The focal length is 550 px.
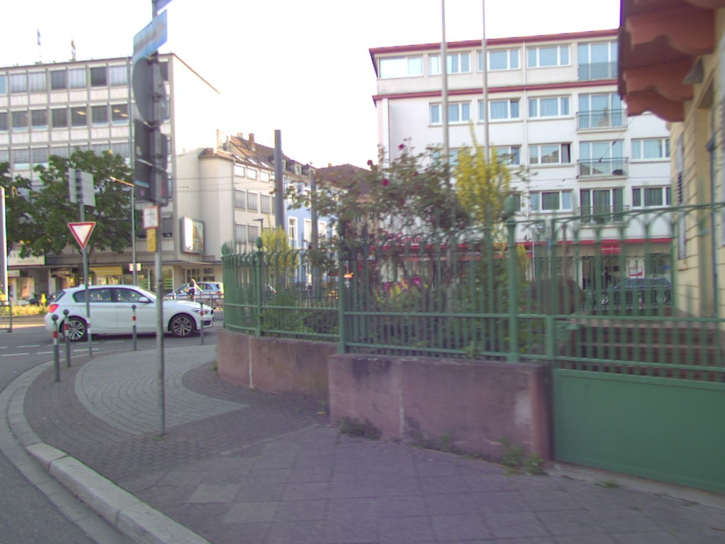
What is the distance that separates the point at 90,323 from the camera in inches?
566

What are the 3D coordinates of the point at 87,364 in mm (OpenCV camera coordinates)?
(-5028, 1649, 10116)

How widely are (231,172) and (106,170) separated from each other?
13.4 meters

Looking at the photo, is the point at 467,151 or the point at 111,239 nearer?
the point at 467,151

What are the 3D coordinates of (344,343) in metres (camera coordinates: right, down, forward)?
(-0.19, 0.75, 5.90)

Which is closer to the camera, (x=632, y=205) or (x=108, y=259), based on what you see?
(x=632, y=205)

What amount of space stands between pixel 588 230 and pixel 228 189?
48856 millimetres

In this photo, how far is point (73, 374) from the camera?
884 centimetres

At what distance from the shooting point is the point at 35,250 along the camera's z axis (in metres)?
39.0

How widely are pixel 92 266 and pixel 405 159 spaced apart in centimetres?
4380

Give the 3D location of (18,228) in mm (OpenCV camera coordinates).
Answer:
(-24439, -3014, 39400)

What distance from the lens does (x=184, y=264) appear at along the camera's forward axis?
4605 centimetres

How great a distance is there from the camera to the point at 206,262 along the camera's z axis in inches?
1942

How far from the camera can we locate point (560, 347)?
4.73 meters

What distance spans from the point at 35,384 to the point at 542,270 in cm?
778

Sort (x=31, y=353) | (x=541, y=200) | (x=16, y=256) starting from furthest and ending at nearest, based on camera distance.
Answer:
(x=16, y=256) → (x=31, y=353) → (x=541, y=200)

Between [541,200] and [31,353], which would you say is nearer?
[541,200]

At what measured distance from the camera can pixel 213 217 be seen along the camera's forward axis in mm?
49124

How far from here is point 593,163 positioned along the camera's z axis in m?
34.1

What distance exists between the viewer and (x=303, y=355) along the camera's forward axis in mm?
6197

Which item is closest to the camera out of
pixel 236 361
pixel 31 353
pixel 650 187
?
pixel 650 187

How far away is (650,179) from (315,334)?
3.81 meters

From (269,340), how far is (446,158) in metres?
3.08
